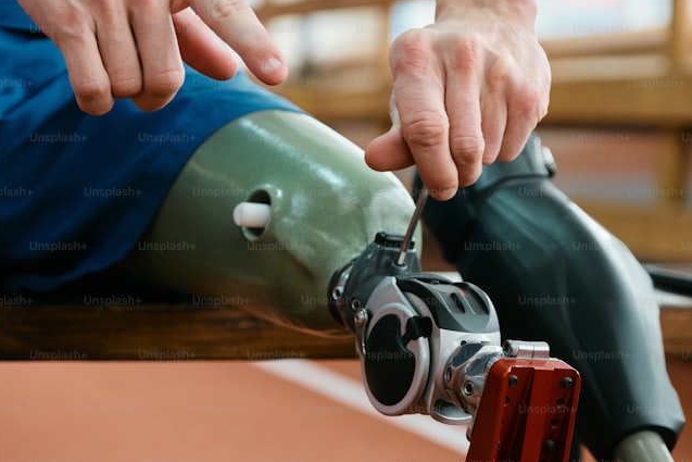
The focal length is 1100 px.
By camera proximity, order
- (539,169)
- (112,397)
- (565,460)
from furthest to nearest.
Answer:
(112,397), (539,169), (565,460)

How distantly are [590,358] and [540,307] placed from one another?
6 centimetres

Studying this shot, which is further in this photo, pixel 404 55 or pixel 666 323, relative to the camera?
pixel 666 323

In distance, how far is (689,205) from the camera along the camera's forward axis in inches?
124

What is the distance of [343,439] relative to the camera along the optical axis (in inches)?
87.4

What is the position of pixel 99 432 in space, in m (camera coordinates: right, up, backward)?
(-0.51, -0.41, -2.23)

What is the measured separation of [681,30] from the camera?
10.3ft

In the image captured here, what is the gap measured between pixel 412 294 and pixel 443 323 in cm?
4

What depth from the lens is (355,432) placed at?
228 cm

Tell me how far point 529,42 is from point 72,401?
1.96m

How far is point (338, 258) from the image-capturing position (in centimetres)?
74

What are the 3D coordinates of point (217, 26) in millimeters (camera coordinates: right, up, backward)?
(-71, 113, -611)

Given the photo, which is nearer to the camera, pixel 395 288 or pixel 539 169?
pixel 395 288

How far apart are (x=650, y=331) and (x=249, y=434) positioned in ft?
5.27

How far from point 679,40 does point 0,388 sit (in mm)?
2071

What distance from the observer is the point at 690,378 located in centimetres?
273

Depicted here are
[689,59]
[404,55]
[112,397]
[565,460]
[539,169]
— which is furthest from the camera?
[689,59]

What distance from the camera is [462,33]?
0.69 meters

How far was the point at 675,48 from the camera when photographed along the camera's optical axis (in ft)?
10.4

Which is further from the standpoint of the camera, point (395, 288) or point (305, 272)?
point (305, 272)

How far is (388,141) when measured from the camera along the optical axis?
635 millimetres

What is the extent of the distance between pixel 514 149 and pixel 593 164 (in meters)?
6.34

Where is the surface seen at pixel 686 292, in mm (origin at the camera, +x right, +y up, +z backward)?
(337, -61, -1090)
